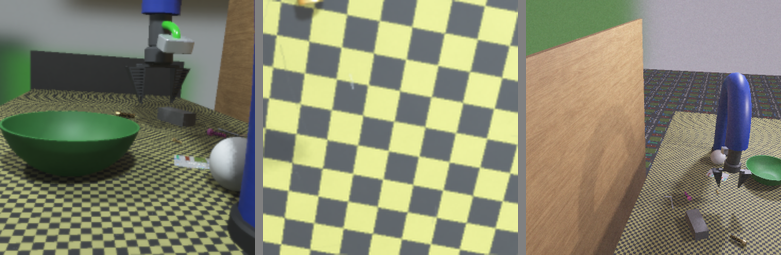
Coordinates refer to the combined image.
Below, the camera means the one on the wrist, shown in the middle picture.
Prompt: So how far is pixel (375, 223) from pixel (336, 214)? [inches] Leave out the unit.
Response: 0.5

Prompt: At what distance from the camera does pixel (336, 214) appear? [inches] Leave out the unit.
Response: 7.4

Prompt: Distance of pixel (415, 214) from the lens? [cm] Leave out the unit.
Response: 18.6

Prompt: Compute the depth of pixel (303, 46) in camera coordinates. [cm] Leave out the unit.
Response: 17.3

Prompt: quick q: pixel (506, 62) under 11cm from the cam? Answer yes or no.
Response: No.

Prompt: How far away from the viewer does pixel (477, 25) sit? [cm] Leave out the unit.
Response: 16.9

